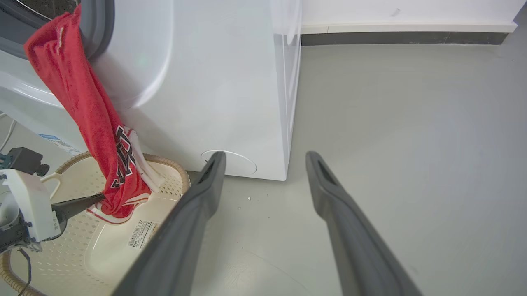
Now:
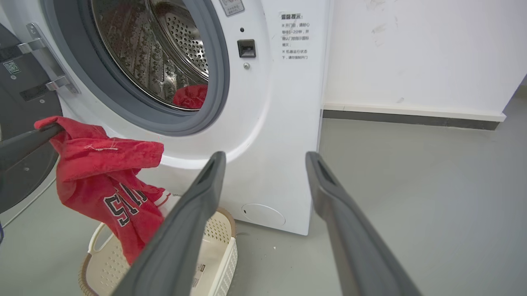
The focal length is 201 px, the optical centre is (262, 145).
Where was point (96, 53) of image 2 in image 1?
out of view
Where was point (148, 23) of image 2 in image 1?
out of view
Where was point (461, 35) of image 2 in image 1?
out of view
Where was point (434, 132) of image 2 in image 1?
[431, 51]
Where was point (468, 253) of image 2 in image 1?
[470, 183]
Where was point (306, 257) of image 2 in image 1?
[284, 205]
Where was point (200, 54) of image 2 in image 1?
out of view
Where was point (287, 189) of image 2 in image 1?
[246, 124]
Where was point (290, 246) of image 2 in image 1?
[267, 194]
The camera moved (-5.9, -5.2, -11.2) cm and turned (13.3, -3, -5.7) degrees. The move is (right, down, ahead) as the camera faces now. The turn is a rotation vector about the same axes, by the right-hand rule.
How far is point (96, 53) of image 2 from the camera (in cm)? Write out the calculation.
Same point in image 1: out of view, so can't triangulate
Depth ≈ 40.3 cm
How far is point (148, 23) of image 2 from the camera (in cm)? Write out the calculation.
Same point in image 1: out of view, so can't triangulate
Depth ≈ 64.8 cm
